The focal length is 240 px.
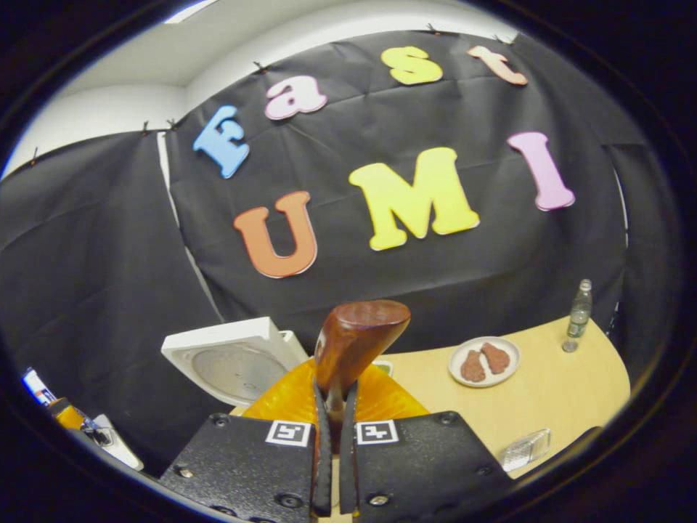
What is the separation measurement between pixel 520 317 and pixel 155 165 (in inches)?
62.39

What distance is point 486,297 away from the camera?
0.66 metres

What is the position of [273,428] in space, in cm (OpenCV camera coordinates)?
(-2.5, 6.7, 5.9)

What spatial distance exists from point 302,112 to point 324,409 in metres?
0.92

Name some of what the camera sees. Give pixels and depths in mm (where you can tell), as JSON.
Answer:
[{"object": "cooker lid", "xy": [231, 363], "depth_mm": 306}, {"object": "small bottle", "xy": [578, 316]}, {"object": "spoon", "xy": [359, 338], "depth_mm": 82}, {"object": "small plate", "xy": [484, 361], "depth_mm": 513}, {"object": "clear wire-like container", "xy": [524, 449]}]

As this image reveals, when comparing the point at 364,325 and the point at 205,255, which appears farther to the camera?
the point at 205,255

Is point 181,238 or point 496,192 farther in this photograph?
point 181,238

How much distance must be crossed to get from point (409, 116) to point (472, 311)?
76.0cm

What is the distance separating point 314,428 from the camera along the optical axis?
0.06m

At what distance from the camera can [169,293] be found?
0.77m

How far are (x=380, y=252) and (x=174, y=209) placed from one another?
0.84 m

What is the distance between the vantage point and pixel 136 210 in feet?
2.20

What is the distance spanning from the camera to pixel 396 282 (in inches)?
28.86

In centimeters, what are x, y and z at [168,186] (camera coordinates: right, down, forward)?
(-75.5, -37.1, 72.0)

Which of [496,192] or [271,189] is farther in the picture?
[271,189]

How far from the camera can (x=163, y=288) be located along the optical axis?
2.507 ft

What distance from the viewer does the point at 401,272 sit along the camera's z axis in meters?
0.72

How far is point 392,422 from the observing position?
65 millimetres
